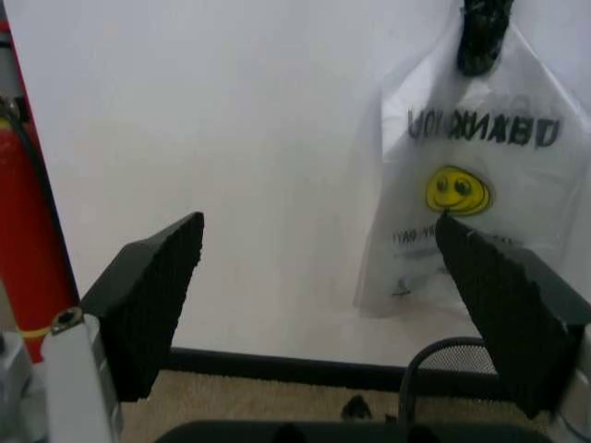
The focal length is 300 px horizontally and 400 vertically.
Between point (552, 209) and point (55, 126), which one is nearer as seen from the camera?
point (552, 209)

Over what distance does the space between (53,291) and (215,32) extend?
22.51 inches

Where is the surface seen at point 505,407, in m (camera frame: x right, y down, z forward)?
(0.453, 0.298, 0.638)

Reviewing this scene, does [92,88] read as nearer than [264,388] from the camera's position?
Yes

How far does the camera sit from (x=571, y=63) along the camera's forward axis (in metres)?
0.46

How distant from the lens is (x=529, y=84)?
0.43 metres

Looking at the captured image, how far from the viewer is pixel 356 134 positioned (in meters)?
0.52

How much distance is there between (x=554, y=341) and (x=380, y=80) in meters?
0.47

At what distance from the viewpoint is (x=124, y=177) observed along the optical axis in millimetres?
585

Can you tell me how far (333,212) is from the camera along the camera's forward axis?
1.853 feet

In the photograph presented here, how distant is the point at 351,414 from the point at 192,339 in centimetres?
37.2

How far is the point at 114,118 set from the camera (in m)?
0.55

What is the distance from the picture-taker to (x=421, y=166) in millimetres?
467

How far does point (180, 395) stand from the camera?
66.6 centimetres

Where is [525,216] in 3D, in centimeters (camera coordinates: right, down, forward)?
(36.6, -0.7, 47.1)

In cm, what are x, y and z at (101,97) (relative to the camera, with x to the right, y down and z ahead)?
(-35.2, -17.1, 54.4)

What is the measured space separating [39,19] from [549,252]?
894 mm

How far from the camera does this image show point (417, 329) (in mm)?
621

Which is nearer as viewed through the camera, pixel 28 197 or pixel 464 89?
pixel 464 89

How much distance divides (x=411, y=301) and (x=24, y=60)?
2.509 ft

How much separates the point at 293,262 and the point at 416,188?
0.25m
